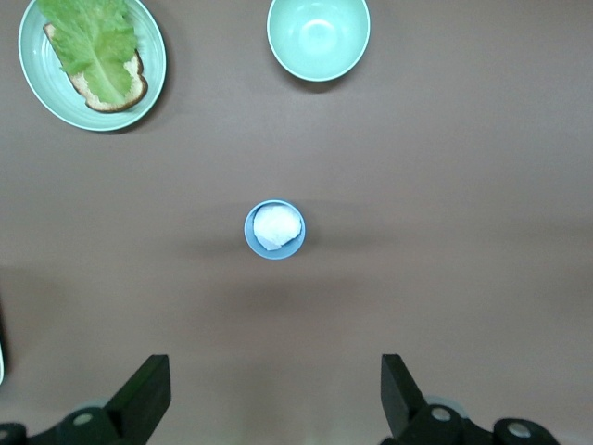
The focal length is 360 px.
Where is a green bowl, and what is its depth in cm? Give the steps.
Position in the image: (318, 37)
Edges: (269, 40), (367, 40)
Apparent size = 367 - 269 = 98 px
Real size ≈ 13.2 cm
Distance = focal length · real size / apparent size = 360 · 13.2 / 98 = 48.5 cm
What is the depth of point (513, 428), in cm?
9.5
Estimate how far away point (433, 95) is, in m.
0.538
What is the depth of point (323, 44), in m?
0.513
